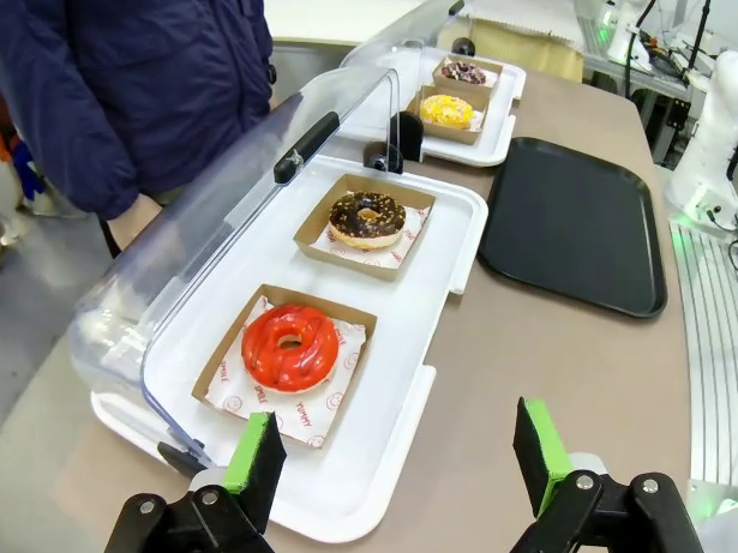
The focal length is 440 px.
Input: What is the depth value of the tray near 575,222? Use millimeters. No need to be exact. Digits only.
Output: 571
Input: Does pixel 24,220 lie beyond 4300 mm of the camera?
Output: no
